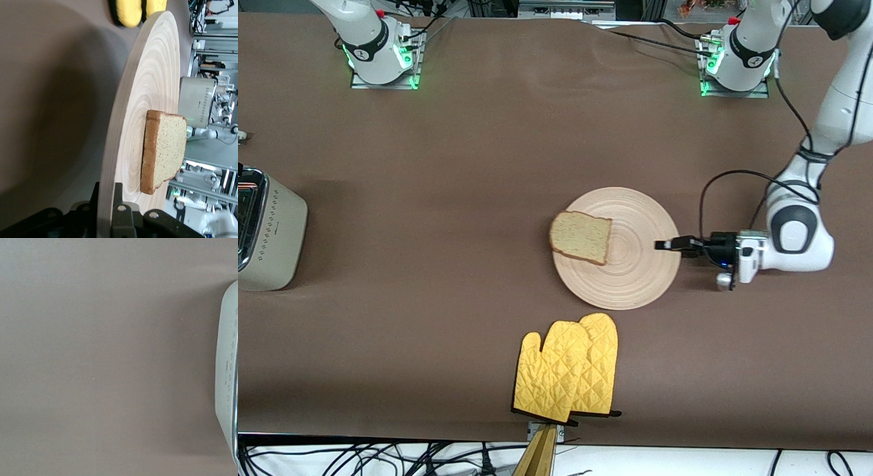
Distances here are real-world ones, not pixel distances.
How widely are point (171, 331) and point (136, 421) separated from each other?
0.166 m

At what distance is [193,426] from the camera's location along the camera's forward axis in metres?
0.558

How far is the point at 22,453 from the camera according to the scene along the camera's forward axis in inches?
23.95

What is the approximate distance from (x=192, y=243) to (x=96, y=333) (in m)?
0.204

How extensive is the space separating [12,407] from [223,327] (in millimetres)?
375

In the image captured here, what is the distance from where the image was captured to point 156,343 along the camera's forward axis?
1.777ft

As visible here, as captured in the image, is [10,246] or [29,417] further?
[29,417]

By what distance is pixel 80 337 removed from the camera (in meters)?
0.557

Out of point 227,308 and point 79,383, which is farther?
point 79,383

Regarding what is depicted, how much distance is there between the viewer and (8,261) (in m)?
0.551

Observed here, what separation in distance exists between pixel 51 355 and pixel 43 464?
198mm

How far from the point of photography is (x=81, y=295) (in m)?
0.545

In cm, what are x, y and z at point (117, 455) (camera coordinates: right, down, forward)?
(-0.3, 17.4, 58.7)

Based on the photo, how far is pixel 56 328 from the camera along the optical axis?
1.836 ft

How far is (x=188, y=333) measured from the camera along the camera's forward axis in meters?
0.531

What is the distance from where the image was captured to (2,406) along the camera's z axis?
596mm

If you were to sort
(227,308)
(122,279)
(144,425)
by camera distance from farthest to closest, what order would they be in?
(144,425)
(122,279)
(227,308)

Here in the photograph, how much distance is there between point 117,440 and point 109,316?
214 mm

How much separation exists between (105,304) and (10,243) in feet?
0.551

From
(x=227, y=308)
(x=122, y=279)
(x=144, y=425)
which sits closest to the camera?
(x=227, y=308)

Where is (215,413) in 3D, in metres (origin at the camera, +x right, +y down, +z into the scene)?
(0.163, 0.096, 0.549)

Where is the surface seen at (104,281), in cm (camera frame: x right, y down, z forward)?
(-2.1, -11.6, 53.6)

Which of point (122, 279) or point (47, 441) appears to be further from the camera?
point (47, 441)
